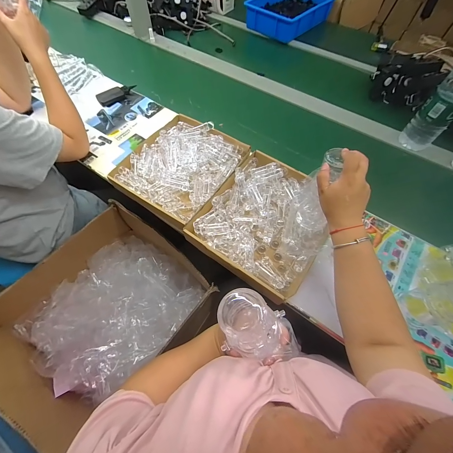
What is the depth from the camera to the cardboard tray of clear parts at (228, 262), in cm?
57.3
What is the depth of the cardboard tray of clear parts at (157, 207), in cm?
64.3
